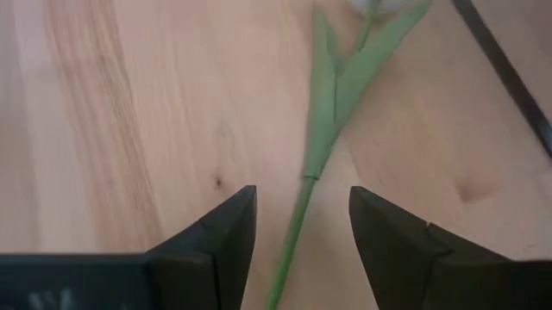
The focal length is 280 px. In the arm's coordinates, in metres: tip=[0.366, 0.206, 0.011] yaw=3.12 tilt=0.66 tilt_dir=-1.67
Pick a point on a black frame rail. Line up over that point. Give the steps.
Black frame rail: at (504, 64)
Going straight down, the gripper lands at: (295, 205)
Gap right in the image ≈ 0.124 m
Gap up in the image ≈ 0.082 m
Image right, in the arm's axes = (cos(yaw), sin(yaw)) = (cos(3.12), sin(3.12)) = (-1.000, 0.022)
Image up, in the arm's axes = (-sin(yaw), cos(yaw)) = (-0.022, -1.000)
Move = gap right × image right + gap up × image up = 0.124 × (-1.000, 0.022) + 0.082 × (-0.022, -1.000) = (-0.126, -0.079) m
Goal = tip + move = (0.366, 0.206) + (-0.126, -0.079) = (0.240, 0.127) m
Distance to move = √((-0.126)² + (-0.079)²) = 0.149 m
Lined up before the move (within 0.02 m)? 0.149 ≥ 0.02, so no
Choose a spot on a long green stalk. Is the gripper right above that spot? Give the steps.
Long green stalk: at (322, 129)
Going straight down, the gripper lands at: (295, 205)
Gap right in the image ≈ 0.013 m
Gap up in the image ≈ 0.035 m
Image right, in the arm's axes = (cos(yaw), sin(yaw)) = (cos(3.12), sin(3.12)) = (-1.000, 0.022)
Image up, in the arm's axes = (-sin(yaw), cos(yaw)) = (-0.022, -1.000)
Move = gap right × image right + gap up × image up = 0.013 × (-1.000, 0.022) + 0.035 × (-0.022, -1.000) = (-0.014, -0.035) m
Goal = tip + move = (0.366, 0.206) + (-0.014, -0.035) = (0.352, 0.171) m
Distance to move = √((-0.014)² + (-0.035)²) = 0.038 m
Lined up (within 0.02 m)? 0.038 ≥ 0.02, so no
